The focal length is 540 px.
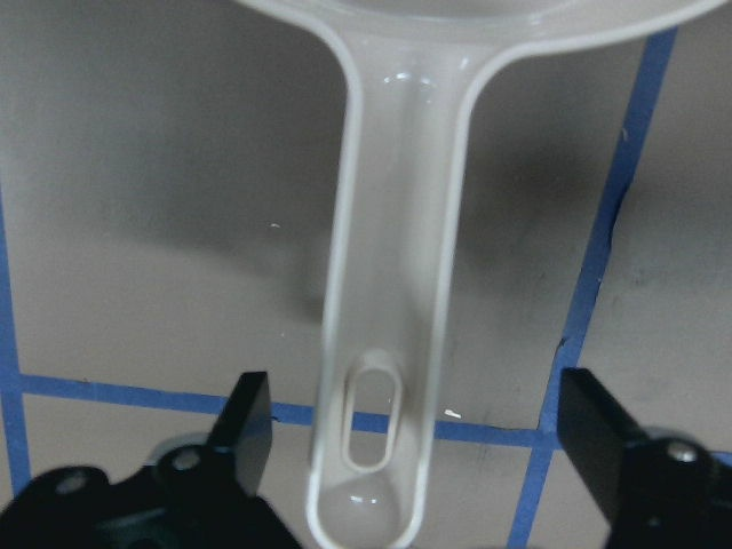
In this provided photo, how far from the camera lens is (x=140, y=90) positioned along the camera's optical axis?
0.622ft

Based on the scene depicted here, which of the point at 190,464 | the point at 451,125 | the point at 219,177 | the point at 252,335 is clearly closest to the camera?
the point at 190,464

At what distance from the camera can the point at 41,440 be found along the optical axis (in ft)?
0.779

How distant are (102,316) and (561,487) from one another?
218 mm

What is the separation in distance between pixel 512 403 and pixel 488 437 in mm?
20

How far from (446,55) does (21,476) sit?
0.257m

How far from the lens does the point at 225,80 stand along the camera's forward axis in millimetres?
189

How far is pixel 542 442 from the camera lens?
0.241 m

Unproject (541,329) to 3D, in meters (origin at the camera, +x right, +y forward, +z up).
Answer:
(0.069, 0.223, -0.024)

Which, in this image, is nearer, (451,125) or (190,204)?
(451,125)

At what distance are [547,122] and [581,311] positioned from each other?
0.078 metres

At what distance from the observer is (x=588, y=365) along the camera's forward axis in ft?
0.750

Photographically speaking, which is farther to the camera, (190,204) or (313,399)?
(313,399)

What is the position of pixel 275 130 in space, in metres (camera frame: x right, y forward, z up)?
(-0.036, 0.195, 0.051)

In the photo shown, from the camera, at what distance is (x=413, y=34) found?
0.174 meters

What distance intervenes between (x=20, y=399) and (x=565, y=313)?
0.236 meters

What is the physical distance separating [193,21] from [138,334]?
12.3cm

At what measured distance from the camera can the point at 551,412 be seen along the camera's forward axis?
236 mm

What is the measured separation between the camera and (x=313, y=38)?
184 millimetres

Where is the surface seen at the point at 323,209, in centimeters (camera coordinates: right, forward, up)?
(-2.0, 20.5, 2.4)

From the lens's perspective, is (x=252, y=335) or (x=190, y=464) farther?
(x=252, y=335)

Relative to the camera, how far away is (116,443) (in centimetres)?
23.8

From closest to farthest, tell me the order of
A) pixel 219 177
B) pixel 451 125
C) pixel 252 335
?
1. pixel 451 125
2. pixel 219 177
3. pixel 252 335
